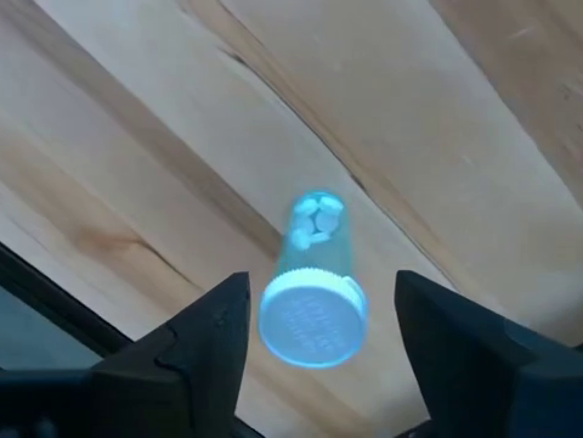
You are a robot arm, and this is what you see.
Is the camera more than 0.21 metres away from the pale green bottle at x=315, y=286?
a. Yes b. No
b
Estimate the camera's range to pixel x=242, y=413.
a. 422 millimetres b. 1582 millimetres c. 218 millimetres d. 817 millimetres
c
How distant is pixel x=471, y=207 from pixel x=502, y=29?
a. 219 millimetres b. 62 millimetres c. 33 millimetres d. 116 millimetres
b
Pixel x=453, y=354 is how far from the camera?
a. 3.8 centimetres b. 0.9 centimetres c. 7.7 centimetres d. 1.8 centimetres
c
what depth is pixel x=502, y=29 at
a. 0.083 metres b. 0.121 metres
b
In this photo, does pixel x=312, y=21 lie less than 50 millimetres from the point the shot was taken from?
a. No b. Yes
a
